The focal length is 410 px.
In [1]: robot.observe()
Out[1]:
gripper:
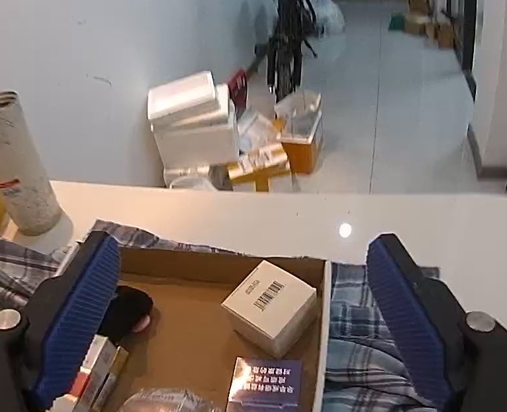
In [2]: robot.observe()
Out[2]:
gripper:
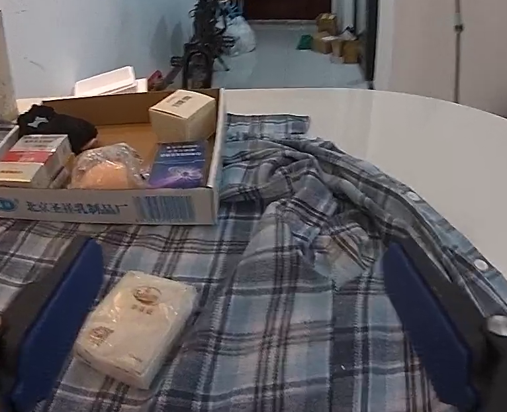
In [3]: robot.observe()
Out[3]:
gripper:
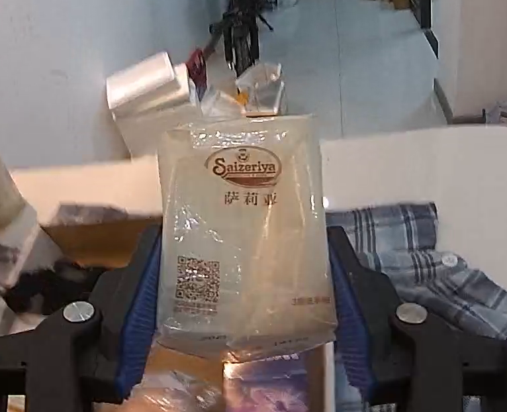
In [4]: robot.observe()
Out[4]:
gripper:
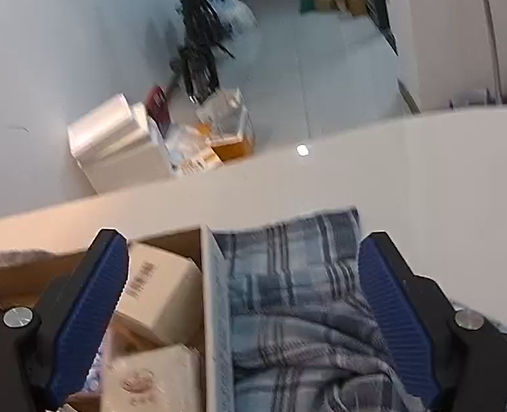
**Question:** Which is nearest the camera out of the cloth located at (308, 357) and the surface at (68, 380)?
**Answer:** surface at (68, 380)

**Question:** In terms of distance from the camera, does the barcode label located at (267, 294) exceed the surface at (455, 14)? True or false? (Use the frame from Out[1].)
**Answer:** False.

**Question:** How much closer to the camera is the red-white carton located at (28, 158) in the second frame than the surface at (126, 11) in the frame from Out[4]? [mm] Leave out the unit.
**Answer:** 1587

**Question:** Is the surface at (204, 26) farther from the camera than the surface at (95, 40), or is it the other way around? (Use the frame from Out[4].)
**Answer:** surface at (204, 26)

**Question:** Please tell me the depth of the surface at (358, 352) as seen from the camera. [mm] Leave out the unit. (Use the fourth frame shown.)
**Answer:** 204

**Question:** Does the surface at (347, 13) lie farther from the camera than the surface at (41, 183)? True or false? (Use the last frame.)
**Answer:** True.

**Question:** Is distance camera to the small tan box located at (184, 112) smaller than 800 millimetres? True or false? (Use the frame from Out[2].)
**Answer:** True.

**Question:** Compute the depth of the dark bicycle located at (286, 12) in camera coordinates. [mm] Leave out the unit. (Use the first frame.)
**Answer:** 2186

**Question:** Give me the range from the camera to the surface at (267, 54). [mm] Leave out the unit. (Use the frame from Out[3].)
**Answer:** 2268

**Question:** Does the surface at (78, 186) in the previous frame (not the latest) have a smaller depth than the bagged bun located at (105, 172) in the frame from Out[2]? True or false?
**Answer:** False.

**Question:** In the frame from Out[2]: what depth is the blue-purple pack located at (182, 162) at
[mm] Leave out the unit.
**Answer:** 374

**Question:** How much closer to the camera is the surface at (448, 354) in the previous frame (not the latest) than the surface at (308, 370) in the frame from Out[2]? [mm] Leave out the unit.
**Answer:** 155

